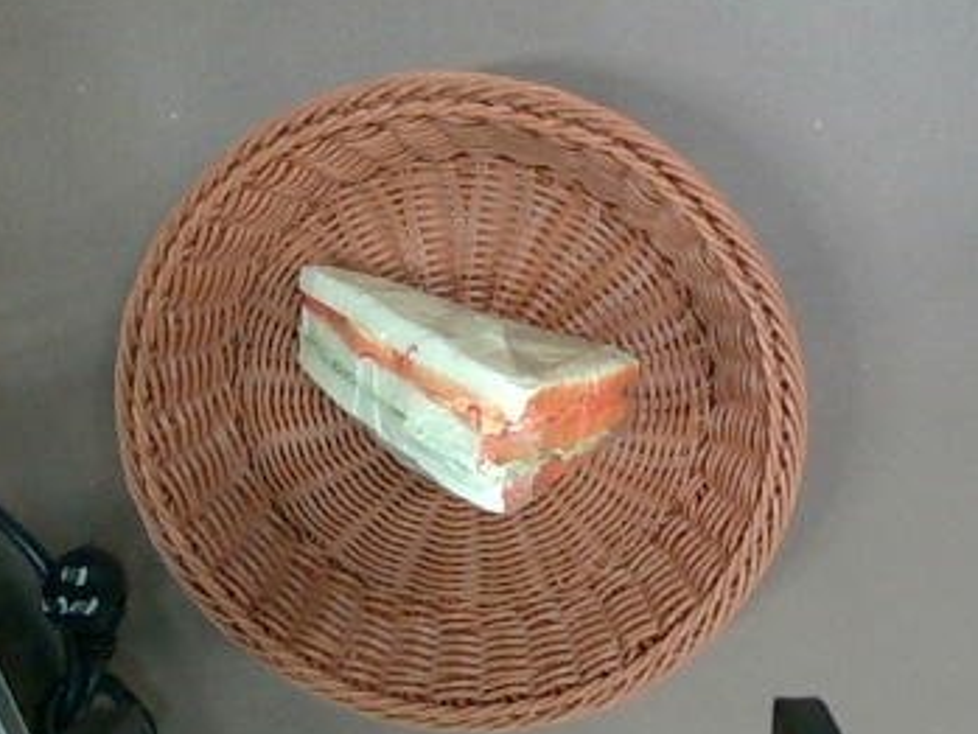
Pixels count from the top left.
The breadth of the reddish-brown wicker basket near x=508, y=197 is about 28.3cm.
